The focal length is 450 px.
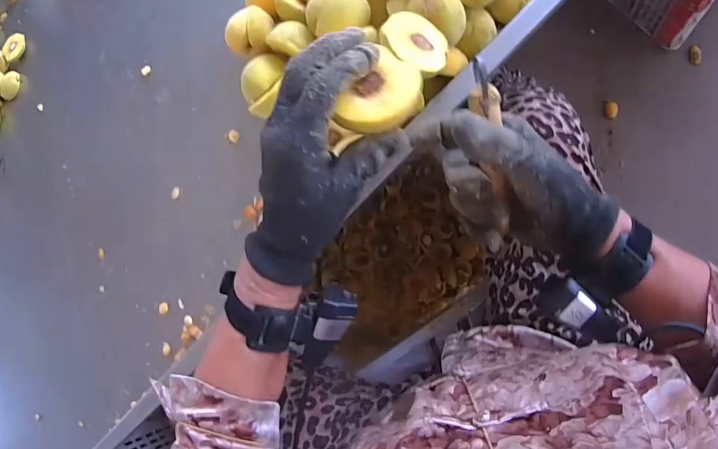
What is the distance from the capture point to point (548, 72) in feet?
2.778

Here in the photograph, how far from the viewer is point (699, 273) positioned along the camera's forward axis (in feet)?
0.890

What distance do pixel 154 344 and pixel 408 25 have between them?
0.517 metres

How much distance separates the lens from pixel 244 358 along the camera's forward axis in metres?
0.321

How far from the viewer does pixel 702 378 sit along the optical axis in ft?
0.880

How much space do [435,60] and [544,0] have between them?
5.76 inches

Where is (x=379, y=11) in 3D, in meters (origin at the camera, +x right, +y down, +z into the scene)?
(0.023, -0.243, 0.478)

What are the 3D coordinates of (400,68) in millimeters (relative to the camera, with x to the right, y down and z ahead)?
(29, -106, 297)

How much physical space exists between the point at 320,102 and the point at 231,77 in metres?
0.345

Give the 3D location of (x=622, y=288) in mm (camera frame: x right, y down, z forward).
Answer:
(195, 51, 294)

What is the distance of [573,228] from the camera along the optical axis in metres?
0.295

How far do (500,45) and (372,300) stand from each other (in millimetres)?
468

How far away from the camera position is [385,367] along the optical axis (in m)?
0.598

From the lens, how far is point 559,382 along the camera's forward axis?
254 millimetres

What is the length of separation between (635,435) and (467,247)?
0.540m

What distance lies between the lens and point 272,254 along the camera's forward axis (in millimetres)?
306

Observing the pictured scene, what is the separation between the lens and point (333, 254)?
779 millimetres

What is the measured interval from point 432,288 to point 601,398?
1.669ft
